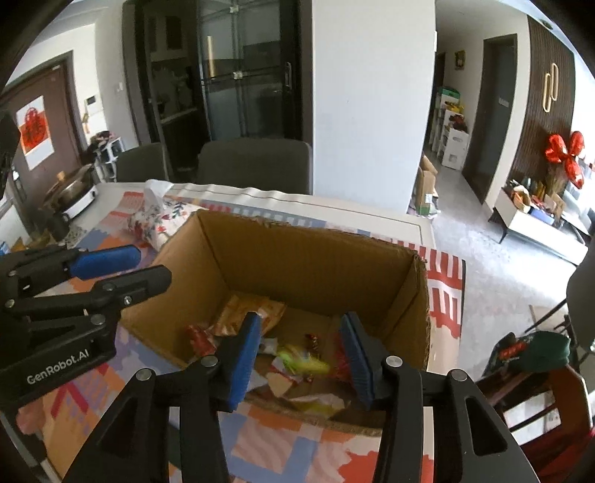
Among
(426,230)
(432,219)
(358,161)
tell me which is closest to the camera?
(426,230)

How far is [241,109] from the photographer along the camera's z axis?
120.5 centimetres

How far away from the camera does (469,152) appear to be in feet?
7.306

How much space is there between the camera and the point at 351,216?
0.473 meters

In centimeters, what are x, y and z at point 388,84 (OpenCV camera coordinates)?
(41.7, -81.8, 80.8)

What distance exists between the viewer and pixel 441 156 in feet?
8.770

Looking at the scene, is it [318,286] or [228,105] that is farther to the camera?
[228,105]

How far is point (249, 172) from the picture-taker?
0.591m

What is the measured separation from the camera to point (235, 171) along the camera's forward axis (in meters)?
0.600

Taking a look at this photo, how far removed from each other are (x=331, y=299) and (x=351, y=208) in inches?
11.60

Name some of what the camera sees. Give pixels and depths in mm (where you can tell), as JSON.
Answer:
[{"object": "cardboard box", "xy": [312, 267], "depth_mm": 228}, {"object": "snacks", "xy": [298, 362]}]

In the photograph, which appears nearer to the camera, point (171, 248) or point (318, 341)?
point (171, 248)

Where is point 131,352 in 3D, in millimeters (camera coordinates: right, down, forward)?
(-255, 144, 252)

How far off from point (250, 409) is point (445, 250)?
1.641m

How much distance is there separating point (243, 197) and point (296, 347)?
0.390m

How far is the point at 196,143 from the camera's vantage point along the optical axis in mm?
2153

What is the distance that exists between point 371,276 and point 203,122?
165.2 cm

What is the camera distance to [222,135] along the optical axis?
137.6cm
